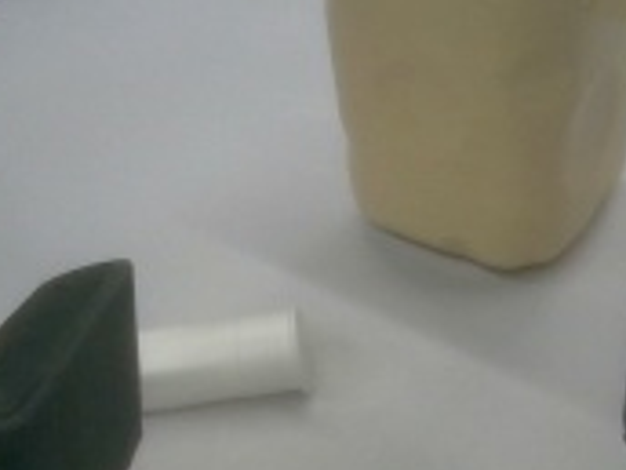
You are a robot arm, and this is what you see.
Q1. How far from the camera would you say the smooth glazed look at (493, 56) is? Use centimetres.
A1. I'd estimate 21.6cm.

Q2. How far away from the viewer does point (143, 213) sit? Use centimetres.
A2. It's 33.0cm away.

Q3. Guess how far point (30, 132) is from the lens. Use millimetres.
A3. Close to 394mm.

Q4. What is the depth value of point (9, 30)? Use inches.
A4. That's 19.4in.

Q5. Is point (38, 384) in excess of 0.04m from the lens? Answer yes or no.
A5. yes

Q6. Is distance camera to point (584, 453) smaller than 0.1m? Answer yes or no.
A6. no

